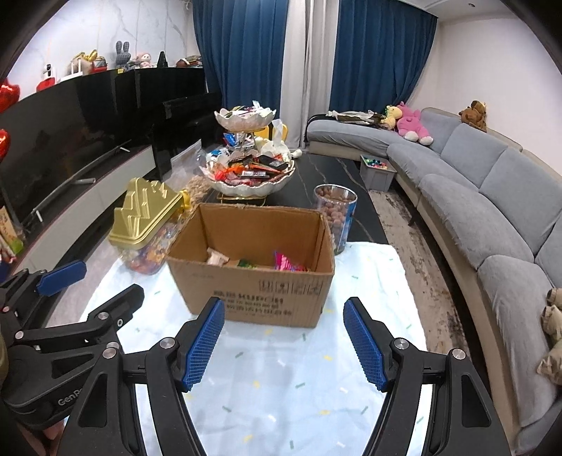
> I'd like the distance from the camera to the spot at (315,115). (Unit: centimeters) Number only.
217.8
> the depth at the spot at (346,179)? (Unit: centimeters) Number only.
85.7
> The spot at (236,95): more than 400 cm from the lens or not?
Nope
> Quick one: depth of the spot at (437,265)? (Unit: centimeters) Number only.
103.6
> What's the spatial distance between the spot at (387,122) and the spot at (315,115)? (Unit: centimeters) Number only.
82.2
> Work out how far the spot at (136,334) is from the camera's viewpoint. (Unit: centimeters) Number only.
31.1
